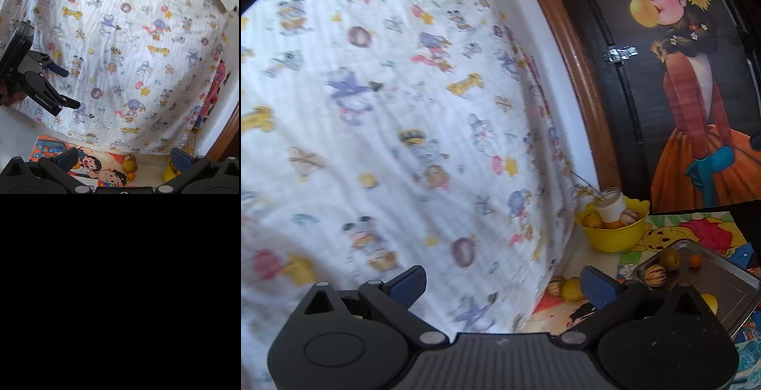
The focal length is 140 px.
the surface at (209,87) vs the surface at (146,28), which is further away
the surface at (209,87)
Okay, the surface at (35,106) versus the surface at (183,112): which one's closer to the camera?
the surface at (35,106)
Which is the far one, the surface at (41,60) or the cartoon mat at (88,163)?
the cartoon mat at (88,163)
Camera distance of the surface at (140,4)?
15.4 inches
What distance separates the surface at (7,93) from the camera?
7.5 inches
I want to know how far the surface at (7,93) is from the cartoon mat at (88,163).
15.7 inches
